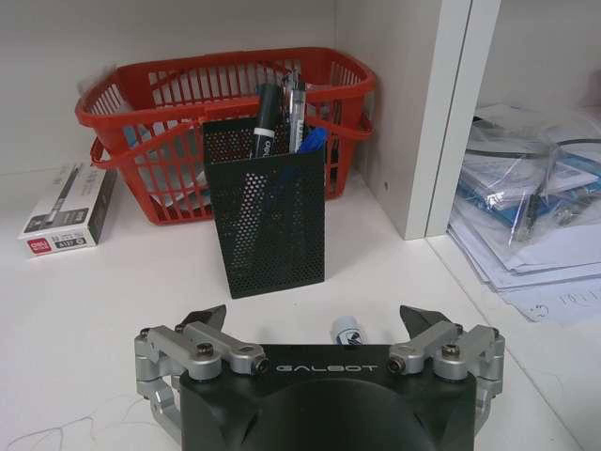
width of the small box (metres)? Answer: 0.068
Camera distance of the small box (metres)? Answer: 0.342
